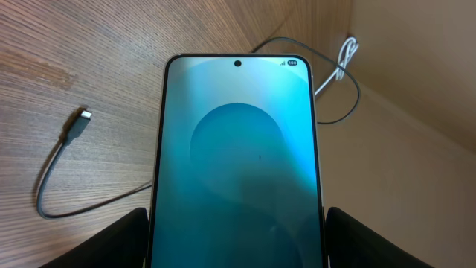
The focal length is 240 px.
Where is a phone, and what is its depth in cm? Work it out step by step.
Pixel: (236, 211)
Edge pixels: (156, 161), (317, 161)
Apparent size = 317 - 156 = 161 px
Real size ≈ 6.2 cm
Depth = focal length × real size / apparent size = 240 × 6.2 / 161 = 9.2 cm
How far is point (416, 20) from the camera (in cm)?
44.4
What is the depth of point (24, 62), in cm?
16.9
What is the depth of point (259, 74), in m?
0.10
